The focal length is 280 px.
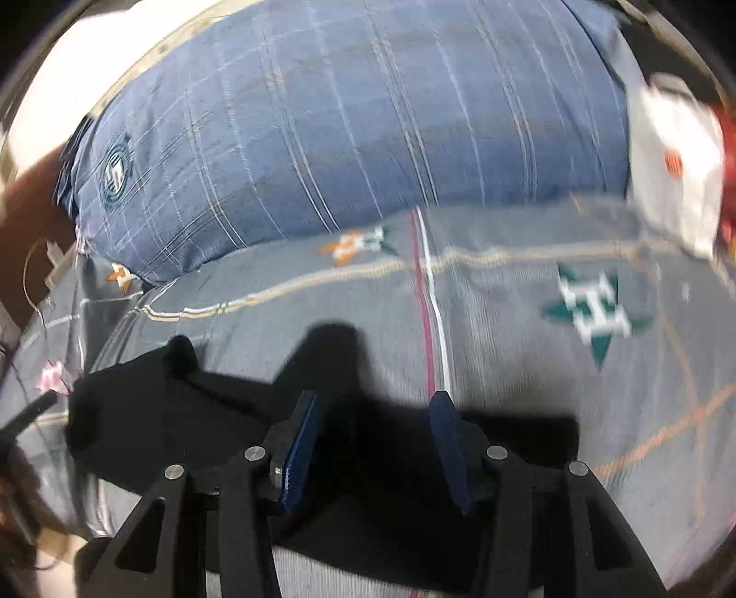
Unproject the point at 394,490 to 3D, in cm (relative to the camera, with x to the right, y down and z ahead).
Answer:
(1.4, 9.3, 14.1)

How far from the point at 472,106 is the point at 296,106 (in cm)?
24.2

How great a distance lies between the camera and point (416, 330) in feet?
0.71

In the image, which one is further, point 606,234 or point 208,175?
point 208,175

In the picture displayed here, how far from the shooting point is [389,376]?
19.8 centimetres

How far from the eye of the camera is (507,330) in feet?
0.63

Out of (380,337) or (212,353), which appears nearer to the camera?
(380,337)

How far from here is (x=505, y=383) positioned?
17.0 cm

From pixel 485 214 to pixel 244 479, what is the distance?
366 millimetres

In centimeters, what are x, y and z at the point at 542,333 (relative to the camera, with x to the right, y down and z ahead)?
(12.9, 0.6, 18.4)

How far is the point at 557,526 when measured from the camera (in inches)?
1.89

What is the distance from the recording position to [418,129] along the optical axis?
0.31 meters

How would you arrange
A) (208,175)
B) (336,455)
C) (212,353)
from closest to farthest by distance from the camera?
(336,455) → (212,353) → (208,175)

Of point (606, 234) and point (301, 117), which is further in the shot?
point (301, 117)

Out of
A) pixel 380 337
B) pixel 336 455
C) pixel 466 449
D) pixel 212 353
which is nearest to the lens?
pixel 466 449

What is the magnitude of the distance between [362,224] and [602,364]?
34.8 cm

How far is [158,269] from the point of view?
46.4 centimetres

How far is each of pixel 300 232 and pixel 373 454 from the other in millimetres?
363

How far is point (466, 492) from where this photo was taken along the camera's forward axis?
0.212ft

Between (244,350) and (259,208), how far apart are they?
252 millimetres

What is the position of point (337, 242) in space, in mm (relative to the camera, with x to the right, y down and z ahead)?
(-42, -107, 355)

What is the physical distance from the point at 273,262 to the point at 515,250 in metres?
0.30

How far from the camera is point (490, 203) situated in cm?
35.8
